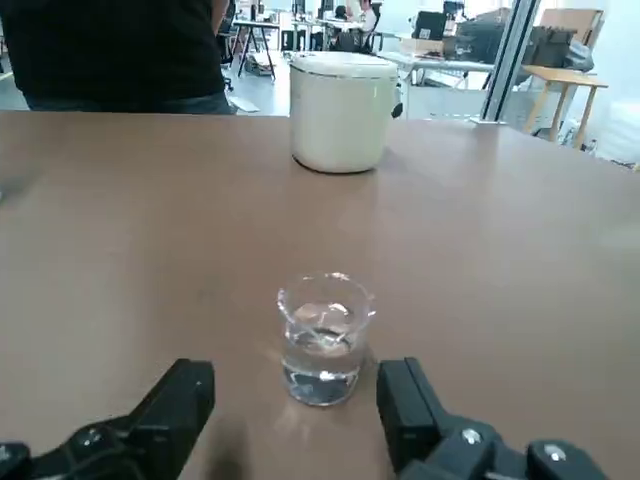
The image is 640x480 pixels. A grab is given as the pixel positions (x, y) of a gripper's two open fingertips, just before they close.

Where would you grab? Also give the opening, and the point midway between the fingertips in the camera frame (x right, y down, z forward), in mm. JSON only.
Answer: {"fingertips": [[259, 332], [384, 346]], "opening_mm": 71, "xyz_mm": [-1, 54, 219]}

